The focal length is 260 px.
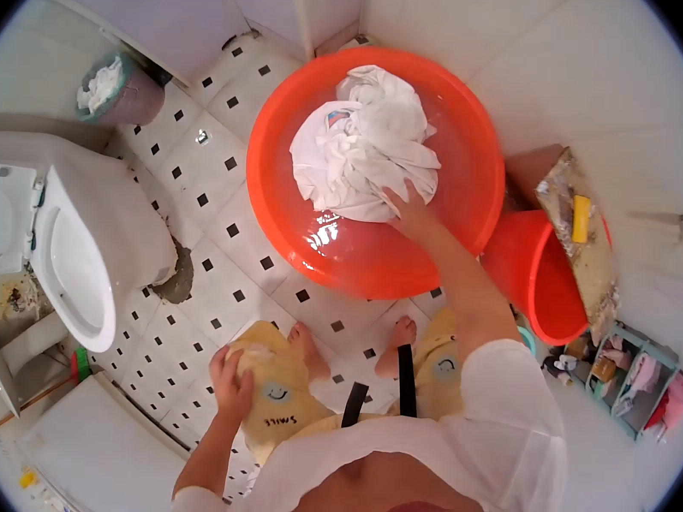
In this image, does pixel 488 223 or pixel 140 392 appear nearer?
pixel 488 223

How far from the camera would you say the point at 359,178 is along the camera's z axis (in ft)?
2.09

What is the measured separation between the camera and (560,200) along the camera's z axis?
0.40 metres

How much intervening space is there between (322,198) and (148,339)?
93.6 centimetres

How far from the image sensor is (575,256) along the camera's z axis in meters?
0.43

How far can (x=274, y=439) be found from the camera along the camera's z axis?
1.354 feet

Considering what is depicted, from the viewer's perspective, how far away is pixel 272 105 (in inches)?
22.61

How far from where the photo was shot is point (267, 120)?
1.904 ft

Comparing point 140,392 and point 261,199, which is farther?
point 140,392

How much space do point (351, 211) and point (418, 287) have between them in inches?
11.97

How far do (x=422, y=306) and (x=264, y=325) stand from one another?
1.734ft

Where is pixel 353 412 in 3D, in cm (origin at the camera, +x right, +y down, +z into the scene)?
(2.3, 27.8, 40.9)

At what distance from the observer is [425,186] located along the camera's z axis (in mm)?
655

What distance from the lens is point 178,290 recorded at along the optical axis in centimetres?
80.4

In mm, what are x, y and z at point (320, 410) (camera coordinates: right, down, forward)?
(-41, 317, 474)

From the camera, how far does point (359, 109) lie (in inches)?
24.47

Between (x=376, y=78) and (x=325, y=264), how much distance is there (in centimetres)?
54.0

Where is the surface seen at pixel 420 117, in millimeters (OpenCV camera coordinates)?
(210, -364, 601)

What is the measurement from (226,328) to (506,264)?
89.8 centimetres

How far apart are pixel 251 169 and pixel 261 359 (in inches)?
17.41
